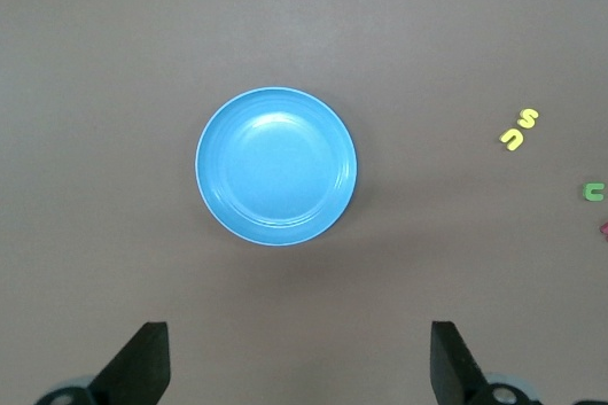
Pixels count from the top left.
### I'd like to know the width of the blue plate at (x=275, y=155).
197 mm

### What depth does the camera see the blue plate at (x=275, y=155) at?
561 mm

